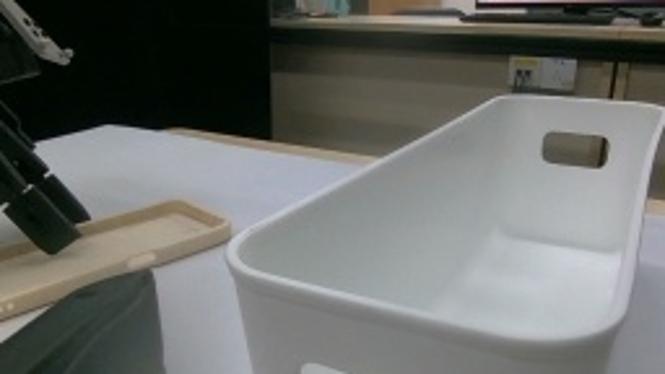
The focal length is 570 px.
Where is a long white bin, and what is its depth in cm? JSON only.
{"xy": [458, 263], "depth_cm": 32.9}
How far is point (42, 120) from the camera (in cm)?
146.3
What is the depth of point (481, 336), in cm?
11.1
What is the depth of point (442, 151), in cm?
27.3
